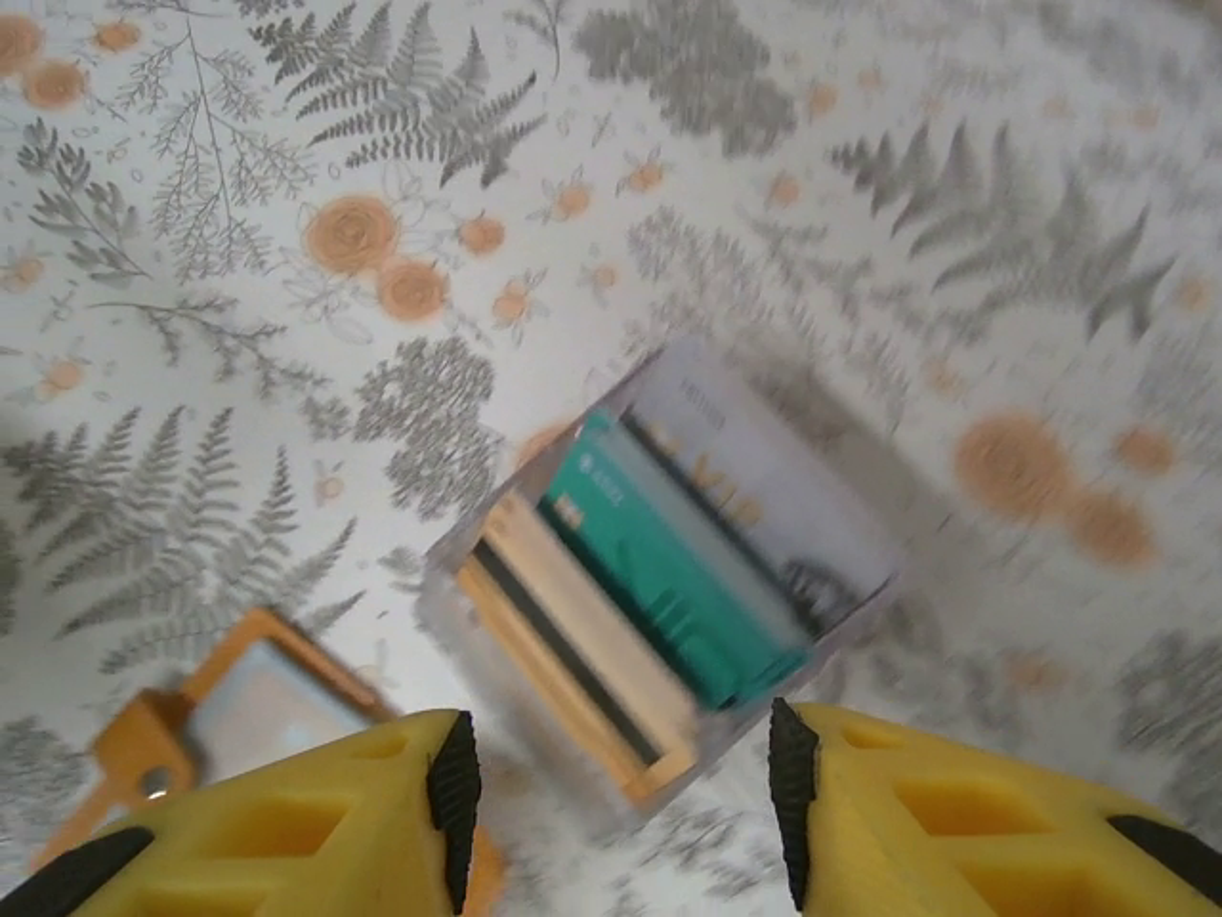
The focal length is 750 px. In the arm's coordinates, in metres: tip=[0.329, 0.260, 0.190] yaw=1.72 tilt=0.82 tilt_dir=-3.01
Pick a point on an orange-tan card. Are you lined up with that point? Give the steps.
Orange-tan card: pixel (602, 623)
Where the gripper would land if lowered vertically: (611, 749)
Gap right in the picture ≈ -0.003 m
Gap up in the picture ≈ 0.035 m
Picture right, in the arm's axes = (cos(yaw), sin(yaw)) = (cos(1.72), sin(1.72)) = (-0.149, 0.989)
Picture up, in the arm's axes = (-sin(yaw), cos(yaw)) = (-0.989, -0.149)
Move = gap right × picture right + gap up × picture up = -0.003 × (-0.149, 0.989) + 0.035 × (-0.989, -0.149) = (-0.034, -0.008) m
Target = tip + move = (0.329, 0.260) + (-0.034, -0.008) = (0.295, 0.252) m
Length of the move = √((-0.034)² + (-0.008)²) = 0.035 m
Lined up (within 0.02 m)? 0.035 ≥ 0.02, so no
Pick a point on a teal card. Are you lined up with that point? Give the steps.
Teal card: pixel (671, 554)
Where the gripper would land if lowered vertically: (611, 749)
Gap right in the picture ≈ 0.017 m
Gap up in the picture ≈ 0.053 m
Picture right, in the arm's axes = (cos(yaw), sin(yaw)) = (cos(1.72), sin(1.72)) = (-0.149, 0.989)
Picture up, in the arm's axes = (-sin(yaw), cos(yaw)) = (-0.989, -0.149)
Move = gap right × picture right + gap up × picture up = 0.017 × (-0.149, 0.989) + 0.053 × (-0.989, -0.149) = (-0.055, 0.009) m
Target = tip + move = (0.329, 0.260) + (-0.055, 0.009) = (0.274, 0.269) m
Length of the move = √((-0.055)² + 0.009²) = 0.056 m
Lined up (within 0.02 m)? 0.056 ≥ 0.02, so no
